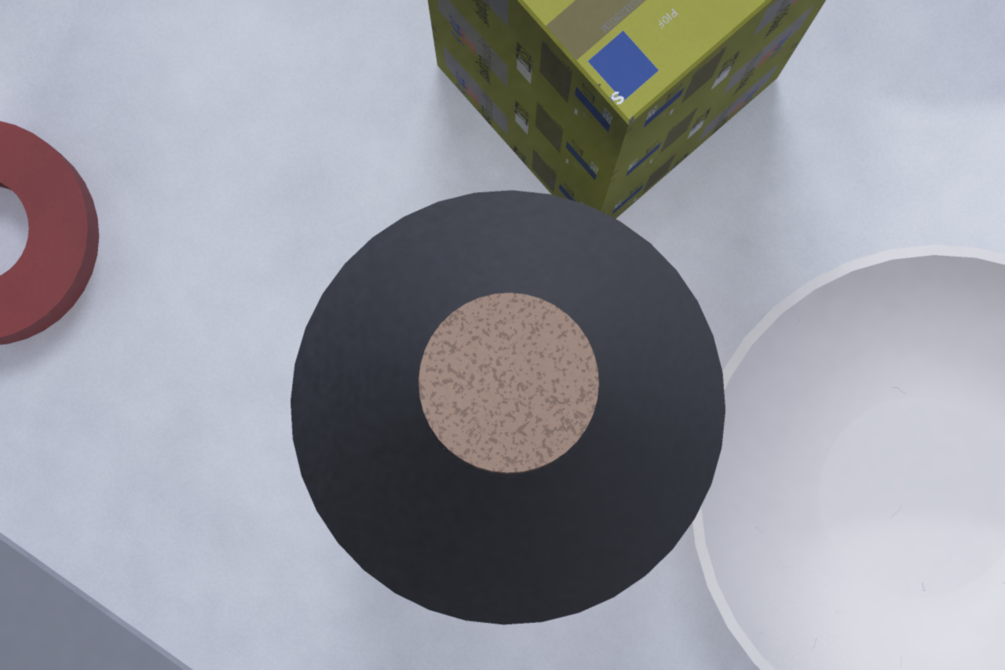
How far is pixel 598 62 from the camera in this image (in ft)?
1.57

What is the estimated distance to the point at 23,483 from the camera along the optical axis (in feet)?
2.21

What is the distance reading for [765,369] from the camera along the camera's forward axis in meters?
0.65

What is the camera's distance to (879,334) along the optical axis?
0.67 metres

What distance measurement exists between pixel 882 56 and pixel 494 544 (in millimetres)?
325

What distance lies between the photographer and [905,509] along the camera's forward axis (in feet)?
2.20

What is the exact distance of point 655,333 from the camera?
0.42 metres

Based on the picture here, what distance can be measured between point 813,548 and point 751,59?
17.4 cm

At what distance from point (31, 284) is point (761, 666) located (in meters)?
0.24

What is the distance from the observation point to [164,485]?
2.213ft

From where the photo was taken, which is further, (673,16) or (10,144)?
(10,144)

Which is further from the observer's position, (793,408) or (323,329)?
(793,408)

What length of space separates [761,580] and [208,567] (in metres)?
0.17

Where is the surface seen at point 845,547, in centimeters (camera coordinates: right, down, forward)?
(10.4, 6.5, 66.9)

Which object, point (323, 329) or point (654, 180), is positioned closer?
point (323, 329)

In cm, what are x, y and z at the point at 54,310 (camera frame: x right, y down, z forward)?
(-13.5, -0.7, 66.4)

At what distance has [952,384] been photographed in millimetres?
673
